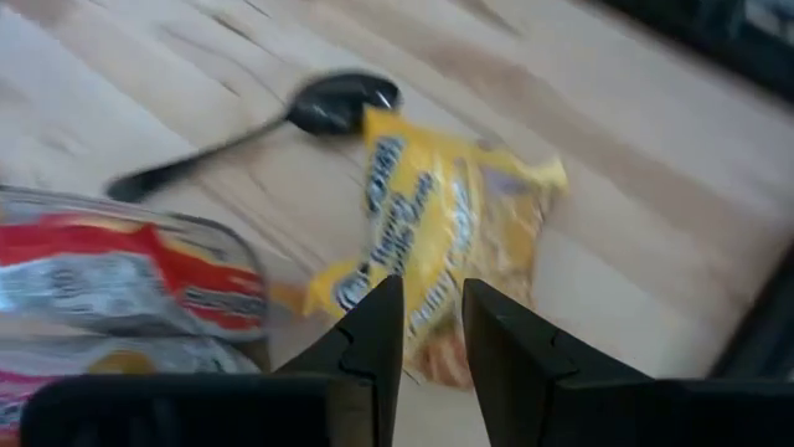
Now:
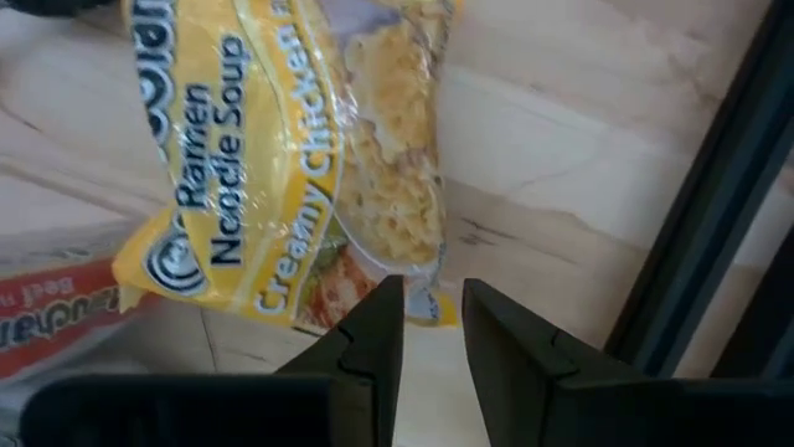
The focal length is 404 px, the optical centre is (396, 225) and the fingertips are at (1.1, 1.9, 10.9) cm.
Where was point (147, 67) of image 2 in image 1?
[378, 178]
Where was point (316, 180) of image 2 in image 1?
[451, 271]
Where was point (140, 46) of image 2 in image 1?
[376, 165]
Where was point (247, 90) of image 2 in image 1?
[426, 205]
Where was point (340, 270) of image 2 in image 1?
[447, 336]
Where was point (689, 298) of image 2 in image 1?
out of view
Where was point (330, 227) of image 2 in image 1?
[450, 305]
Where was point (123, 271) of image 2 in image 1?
[319, 289]
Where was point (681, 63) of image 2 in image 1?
[717, 269]
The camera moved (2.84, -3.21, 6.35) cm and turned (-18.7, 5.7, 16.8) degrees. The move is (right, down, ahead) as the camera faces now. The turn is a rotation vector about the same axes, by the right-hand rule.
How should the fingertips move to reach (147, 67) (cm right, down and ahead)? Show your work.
In image 1: (378, 178)
Lens distortion: small
Corrected for the turn = (378, 178) rotated by (18.7, -5.7, -16.8) degrees = (299, 49)
Shift in x = 299 - 147 = 152 px
Pixels from centre = 299 - 396 = -97 px
Depth = (focal length · move right - pixels from centre · move ahead) / shift = (404 · 2.84 - (-97) · 6.35) / 152 = (1147.36 - (-615.95)) / 152 = 1763.31 / 152 = 11.6 cm
Right of the camera ≈ -7.3 cm
Down from the camera ≈ -4.6 cm
From the fingertips = (right, down, depth) - fingertips = (-7.3, -4.6, 11.6) - (1.1, 1.9, 10.9) = (-8.4, -6.5, 0.7) cm
Between the fingers? no
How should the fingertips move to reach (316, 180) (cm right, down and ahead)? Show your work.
In image 1: (451, 271)
Lens distortion: small
Corrected for the turn = (451, 271) rotated by (18.7, -5.7, -16.8) degrees = (403, 127)
Shift in x = 403 - 316 = 87 px
Pixels from centre = 403 - 396 = 7 px
Depth = (focal length · move right - pixels from centre · move ahead) / shift = (404 · 2.84 - 7 · 6.35) / 87 = (1147.36 - 44.45) / 87 = 1102.91 / 87 = 12.7 cm
Right of the camera = (x - centre x) · depth / focal length = (316 - 396) · 12.7 / 404 = -2.5 cm
Down from the camera = (y - centre y) · depth / focal length = (180 - 225) · 12.7 / 404 = -1.4 cm
From the fingertips = (right, down, depth) - fingertips = (-2.5, -1.4, 12.7) - (1.1, 1.9, 10.9) = (-3.6, -3.3, 1.8) cm
Between the fingers? no
